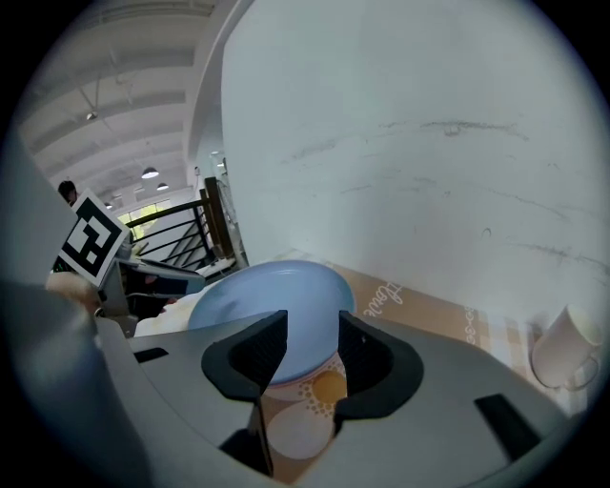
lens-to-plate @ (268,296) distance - 26.3cm
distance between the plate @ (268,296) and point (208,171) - 413.0cm
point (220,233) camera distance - 178.8cm
